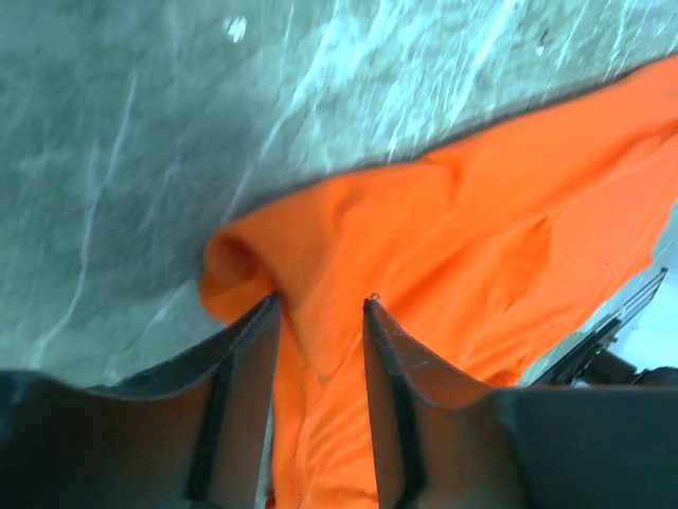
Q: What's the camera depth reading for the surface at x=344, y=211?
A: Approx. 17.6 centimetres.
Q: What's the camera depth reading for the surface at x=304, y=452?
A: Approx. 25.4 centimetres.
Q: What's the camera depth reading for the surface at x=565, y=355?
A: Approx. 59.3 centimetres.
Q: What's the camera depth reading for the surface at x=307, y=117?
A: Approx. 15.5 centimetres.
